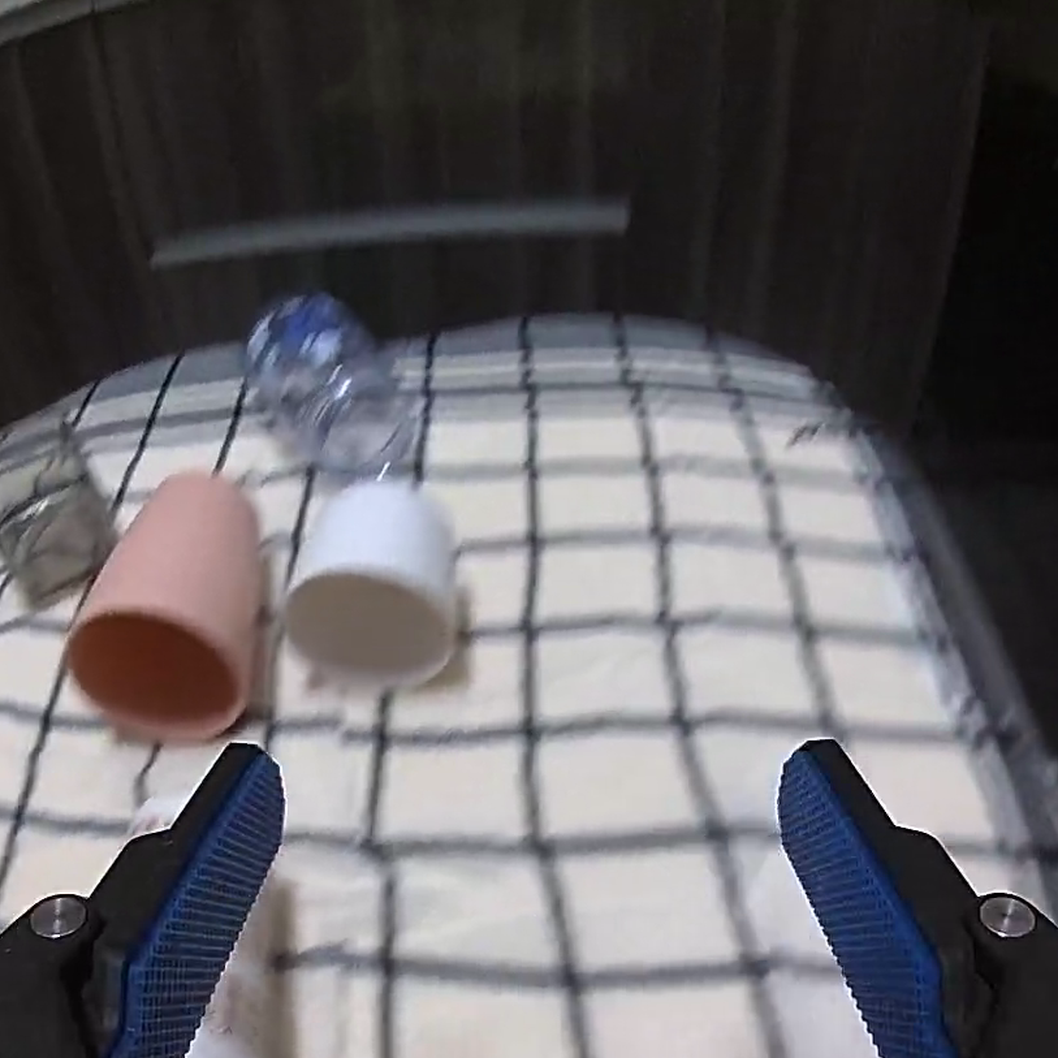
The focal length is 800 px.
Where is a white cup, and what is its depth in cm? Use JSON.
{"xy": [370, 596], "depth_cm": 28.4}
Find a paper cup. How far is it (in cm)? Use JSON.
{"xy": [160, 650], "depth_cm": 30.6}
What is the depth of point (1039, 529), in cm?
69.6
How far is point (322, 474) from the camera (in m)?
0.419
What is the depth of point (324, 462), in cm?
40.0
